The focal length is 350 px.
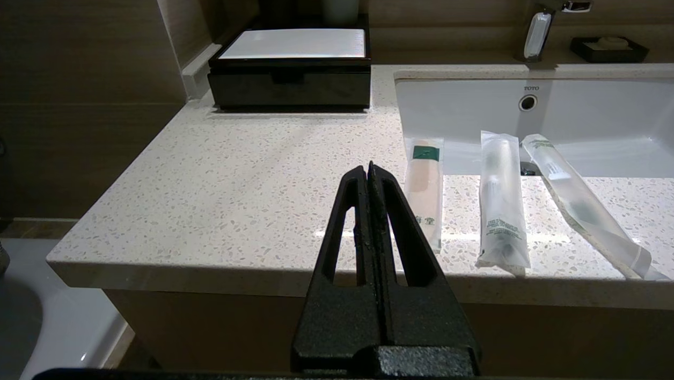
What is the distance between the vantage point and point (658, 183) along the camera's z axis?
0.342 meters

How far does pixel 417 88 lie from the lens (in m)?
0.612

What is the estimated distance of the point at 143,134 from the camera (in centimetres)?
57.7

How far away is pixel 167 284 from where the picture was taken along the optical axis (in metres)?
0.302

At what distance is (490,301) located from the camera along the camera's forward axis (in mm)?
286

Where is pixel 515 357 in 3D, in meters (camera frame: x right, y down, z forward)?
(0.188, 0.176, 0.361)

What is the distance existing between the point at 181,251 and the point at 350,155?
203mm

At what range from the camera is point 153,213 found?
1.104ft

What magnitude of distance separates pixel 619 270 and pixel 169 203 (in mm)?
393

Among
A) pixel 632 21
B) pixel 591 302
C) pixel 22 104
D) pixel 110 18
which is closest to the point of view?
pixel 591 302

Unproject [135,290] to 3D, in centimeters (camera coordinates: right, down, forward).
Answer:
(-19.0, 9.5, 32.7)

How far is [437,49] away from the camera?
2.191 feet

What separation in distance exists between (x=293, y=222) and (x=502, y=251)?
0.176 meters

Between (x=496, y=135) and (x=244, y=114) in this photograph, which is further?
(x=244, y=114)

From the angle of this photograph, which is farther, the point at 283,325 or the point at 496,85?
the point at 496,85

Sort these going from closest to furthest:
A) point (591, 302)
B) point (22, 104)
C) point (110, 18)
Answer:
point (591, 302) → point (110, 18) → point (22, 104)

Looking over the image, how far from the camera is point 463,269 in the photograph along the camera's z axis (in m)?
0.272

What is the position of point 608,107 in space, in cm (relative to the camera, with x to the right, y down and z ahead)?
(47.4, -14.4, 60.5)

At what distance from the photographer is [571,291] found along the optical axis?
270mm

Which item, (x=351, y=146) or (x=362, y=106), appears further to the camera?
(x=362, y=106)

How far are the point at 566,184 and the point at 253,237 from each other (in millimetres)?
299

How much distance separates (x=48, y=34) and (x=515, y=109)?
736mm

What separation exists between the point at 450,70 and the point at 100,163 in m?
0.640
